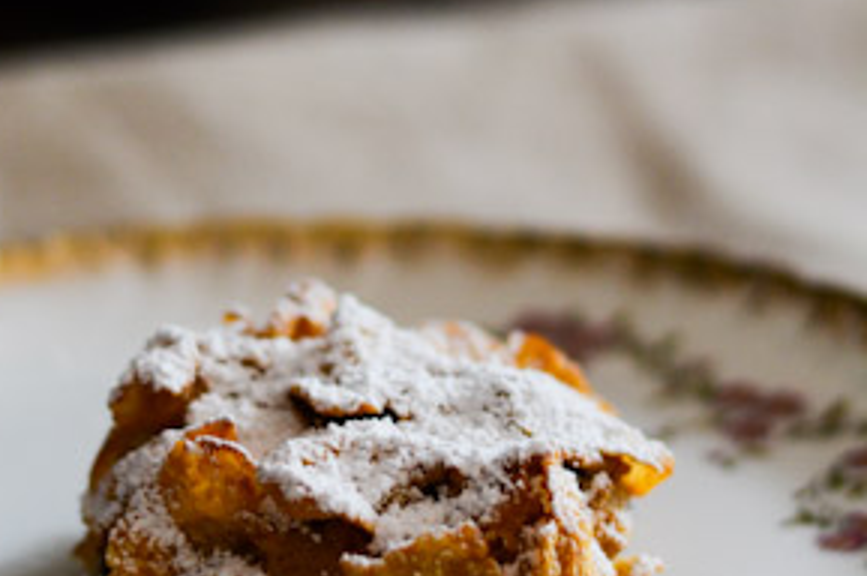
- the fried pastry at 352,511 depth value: 435 millimeters.
